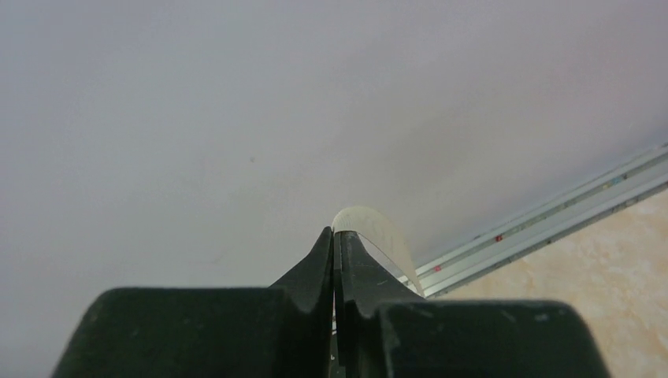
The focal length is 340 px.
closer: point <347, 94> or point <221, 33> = point <221, 33>
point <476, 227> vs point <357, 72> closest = point <357, 72>
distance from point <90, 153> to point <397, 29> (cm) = 24.9
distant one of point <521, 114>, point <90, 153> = point <521, 114>
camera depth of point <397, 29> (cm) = 24.7
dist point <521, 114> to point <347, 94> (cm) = 18.7
